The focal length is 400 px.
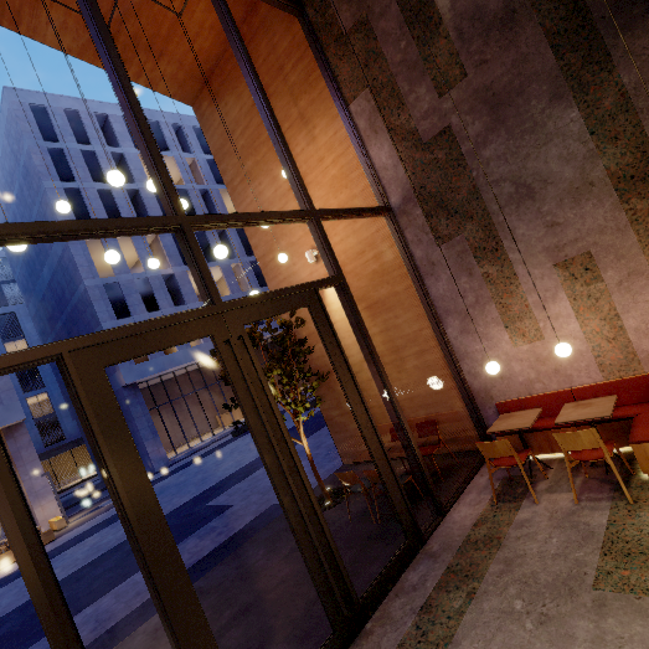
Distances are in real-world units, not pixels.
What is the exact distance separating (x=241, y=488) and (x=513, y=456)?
1025cm

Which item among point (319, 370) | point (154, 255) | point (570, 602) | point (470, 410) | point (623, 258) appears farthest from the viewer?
point (154, 255)

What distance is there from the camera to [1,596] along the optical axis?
13.0 meters

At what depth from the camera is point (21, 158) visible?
28.3m

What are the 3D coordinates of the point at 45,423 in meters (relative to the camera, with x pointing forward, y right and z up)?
(48.76, -32.84, -11.79)

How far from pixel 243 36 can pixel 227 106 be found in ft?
4.63

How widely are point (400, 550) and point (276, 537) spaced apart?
321 cm

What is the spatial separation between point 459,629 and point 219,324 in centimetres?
363

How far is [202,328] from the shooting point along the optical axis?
13.1 feet

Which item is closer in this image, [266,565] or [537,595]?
[537,595]

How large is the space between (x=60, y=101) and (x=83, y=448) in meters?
39.6

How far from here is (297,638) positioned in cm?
434

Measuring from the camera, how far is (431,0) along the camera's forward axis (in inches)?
227

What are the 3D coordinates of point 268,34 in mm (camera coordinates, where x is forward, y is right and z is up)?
(7950, -1078, 5732)

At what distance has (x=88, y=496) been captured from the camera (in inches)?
1139

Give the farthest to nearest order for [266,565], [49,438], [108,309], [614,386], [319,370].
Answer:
[49,438] → [108,309] → [319,370] → [266,565] → [614,386]

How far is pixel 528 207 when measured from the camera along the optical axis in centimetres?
556

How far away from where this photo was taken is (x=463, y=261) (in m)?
6.39

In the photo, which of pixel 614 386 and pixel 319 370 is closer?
pixel 614 386

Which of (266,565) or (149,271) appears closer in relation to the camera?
(266,565)

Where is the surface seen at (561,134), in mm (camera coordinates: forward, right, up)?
(5085, 3135, 2499)

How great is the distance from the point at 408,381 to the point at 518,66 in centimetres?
531

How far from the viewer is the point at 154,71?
9.07 meters
